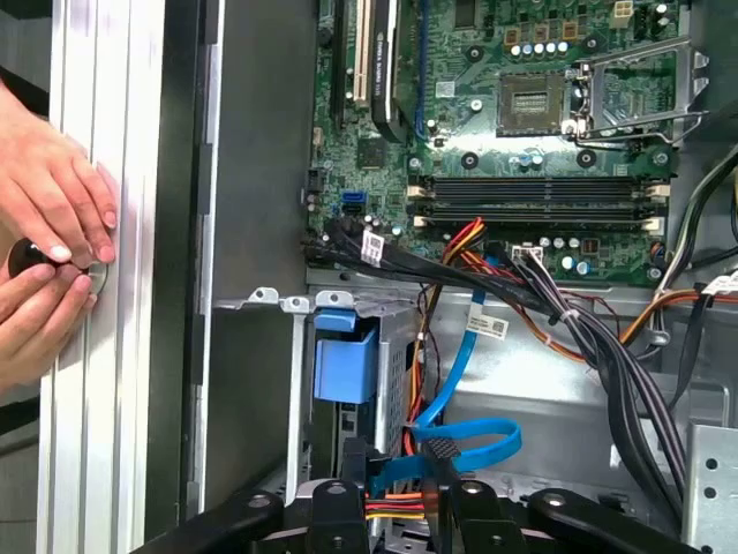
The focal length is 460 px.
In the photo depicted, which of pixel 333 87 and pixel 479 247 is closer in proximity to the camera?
pixel 479 247

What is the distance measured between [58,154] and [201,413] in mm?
320

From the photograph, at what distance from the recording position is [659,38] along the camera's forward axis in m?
0.284

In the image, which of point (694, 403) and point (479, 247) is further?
point (479, 247)

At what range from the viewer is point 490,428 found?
0.211 metres

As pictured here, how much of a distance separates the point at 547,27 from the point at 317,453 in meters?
0.301

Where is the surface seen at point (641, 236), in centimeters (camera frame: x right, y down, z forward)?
(17.5, -2.9, 28.8)

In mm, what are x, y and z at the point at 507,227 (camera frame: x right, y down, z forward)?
(95, -36, 307)

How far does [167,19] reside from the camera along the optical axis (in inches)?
7.94

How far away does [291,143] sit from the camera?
0.310 meters

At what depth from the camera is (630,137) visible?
0.911 ft

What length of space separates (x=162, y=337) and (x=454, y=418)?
0.219 m

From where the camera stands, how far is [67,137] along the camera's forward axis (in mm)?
443

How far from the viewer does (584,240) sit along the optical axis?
0.291 m

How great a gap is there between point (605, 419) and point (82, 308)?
44.0 centimetres

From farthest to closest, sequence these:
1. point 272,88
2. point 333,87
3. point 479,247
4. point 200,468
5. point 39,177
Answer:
point 39,177, point 333,87, point 479,247, point 272,88, point 200,468

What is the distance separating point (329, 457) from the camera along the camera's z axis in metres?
0.204

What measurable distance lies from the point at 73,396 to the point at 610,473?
47.2 cm

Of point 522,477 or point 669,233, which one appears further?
point 522,477

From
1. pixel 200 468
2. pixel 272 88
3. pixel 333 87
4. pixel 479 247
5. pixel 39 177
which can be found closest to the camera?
pixel 200 468

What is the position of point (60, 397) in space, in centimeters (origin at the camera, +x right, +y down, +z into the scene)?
(-30.2, 11.4, 44.8)

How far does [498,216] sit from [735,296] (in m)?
0.135

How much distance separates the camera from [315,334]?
8.00 inches
